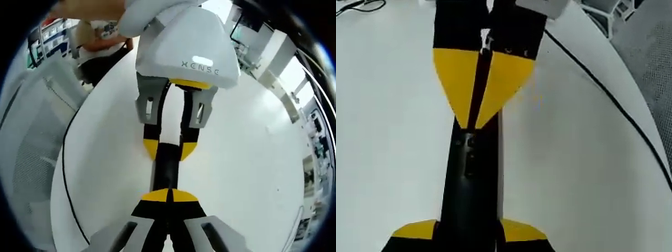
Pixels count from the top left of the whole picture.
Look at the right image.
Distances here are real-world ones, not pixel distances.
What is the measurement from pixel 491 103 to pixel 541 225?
0.322ft

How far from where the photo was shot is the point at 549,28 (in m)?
0.300

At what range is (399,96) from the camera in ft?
0.610

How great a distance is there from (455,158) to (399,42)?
9.06 inches

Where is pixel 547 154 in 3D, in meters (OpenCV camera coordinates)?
(0.038, 0.024, 0.163)

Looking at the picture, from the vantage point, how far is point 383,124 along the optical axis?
0.164m

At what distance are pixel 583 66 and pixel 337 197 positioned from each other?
0.320 meters

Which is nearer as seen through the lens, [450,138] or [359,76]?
[450,138]

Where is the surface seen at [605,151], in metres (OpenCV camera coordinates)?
(0.101, 0.025, 0.169)

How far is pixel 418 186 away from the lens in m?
0.135

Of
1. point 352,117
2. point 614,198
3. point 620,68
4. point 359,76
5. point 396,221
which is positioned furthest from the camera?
point 620,68

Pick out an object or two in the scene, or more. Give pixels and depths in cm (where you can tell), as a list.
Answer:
- slim black remote (468,184): 12.4 cm
- black cable (613,100)

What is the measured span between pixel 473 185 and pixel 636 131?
0.192 m

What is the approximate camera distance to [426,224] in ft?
0.290

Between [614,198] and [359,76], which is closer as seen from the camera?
[614,198]

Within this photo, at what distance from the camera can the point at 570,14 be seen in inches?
14.19

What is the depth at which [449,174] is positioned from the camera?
13.1 cm

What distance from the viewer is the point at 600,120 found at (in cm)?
19.0
